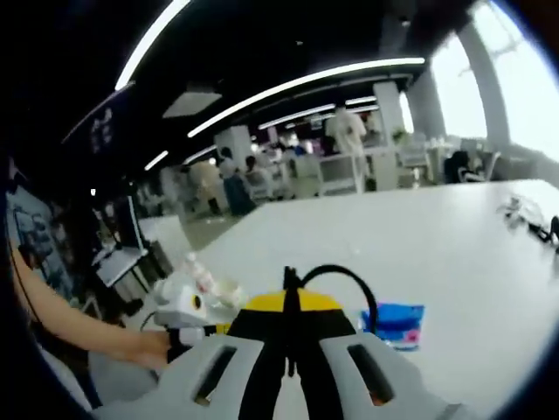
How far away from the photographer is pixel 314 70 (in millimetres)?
3027

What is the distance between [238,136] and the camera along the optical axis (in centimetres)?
462.0

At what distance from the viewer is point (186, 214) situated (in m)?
4.469

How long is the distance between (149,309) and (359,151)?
9.371 ft

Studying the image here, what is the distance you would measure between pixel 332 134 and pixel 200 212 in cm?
382.6

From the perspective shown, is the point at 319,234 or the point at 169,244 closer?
the point at 319,234

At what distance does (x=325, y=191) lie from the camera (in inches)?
82.15

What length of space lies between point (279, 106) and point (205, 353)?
549.3 cm

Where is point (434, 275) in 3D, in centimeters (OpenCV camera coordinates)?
(36.9, 16.7, 34.3)

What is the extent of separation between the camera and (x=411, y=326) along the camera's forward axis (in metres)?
0.241

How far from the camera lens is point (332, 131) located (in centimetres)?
246.1

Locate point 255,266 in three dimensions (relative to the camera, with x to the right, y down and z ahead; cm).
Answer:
(-12.0, 20.1, 62.7)

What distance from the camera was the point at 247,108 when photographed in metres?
4.515

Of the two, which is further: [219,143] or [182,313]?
[219,143]

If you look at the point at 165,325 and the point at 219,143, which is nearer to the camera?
the point at 165,325

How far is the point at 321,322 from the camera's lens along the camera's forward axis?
0.073 meters

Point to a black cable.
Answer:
(358, 282)

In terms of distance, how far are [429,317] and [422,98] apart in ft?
16.799
